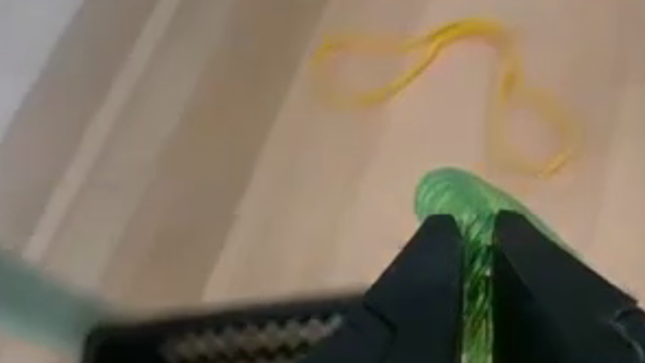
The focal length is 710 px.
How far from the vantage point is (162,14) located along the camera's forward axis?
0.362m

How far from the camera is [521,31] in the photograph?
287 millimetres

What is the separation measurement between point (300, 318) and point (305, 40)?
152 mm

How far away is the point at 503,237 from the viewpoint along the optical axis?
94 mm

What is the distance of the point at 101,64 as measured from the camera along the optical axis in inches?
14.22

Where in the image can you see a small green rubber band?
(464, 211)

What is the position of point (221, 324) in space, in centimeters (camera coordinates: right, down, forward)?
(-2.9, 4.2, 21.9)

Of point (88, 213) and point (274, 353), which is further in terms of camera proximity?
point (88, 213)

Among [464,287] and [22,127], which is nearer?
[464,287]

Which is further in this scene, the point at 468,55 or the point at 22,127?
the point at 22,127

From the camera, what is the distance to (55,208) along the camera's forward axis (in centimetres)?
33.0

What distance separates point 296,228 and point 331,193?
1.9 cm

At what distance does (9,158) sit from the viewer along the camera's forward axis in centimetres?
35.3

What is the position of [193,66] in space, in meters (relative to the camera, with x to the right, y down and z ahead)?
(-0.060, -0.055, 0.341)

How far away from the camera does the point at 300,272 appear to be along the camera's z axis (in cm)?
27.6

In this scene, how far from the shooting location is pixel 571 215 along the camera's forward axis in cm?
24.8

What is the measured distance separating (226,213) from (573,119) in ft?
0.475
